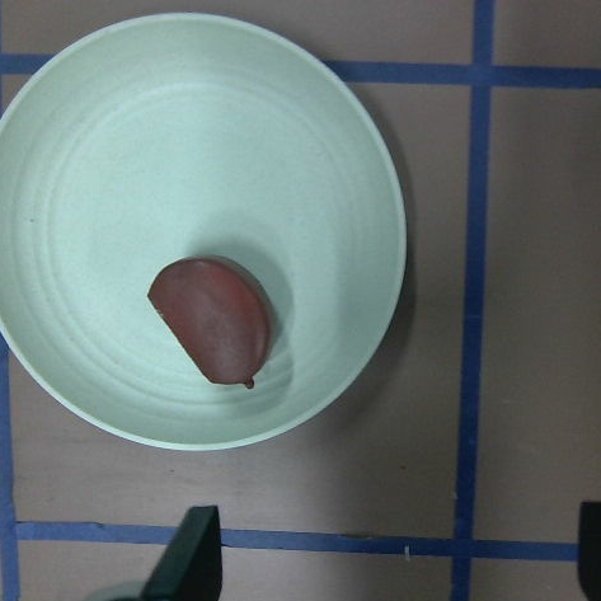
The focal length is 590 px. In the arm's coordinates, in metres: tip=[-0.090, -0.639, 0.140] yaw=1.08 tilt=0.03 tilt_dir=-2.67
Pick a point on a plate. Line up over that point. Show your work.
Plate: pixel (175, 136)
Spot straight below the gripper: (381, 395)
Error right in the image ~ -0.099 m
Error up in the image ~ 0.130 m
Image right, in the arm's axes = (cos(yaw), sin(yaw)) = (cos(1.08), sin(1.08)) = (0.471, 0.882)
Image up, in the arm's axes = (-sin(yaw), cos(yaw)) = (-0.882, 0.471)
Move = error right * image right + error up * image up = -0.099 * (0.471, 0.882) + 0.130 * (-0.882, 0.471) = (-0.161, -0.026) m
New position = tip + move = (-0.090, -0.639) + (-0.161, -0.026) = (-0.251, -0.665) m
Length of the move = sqrt((-0.161)**2 + (-0.026)**2) = 0.163 m
Lined up before moving (within 0.02 m)? 0.163 >= 0.02, so no
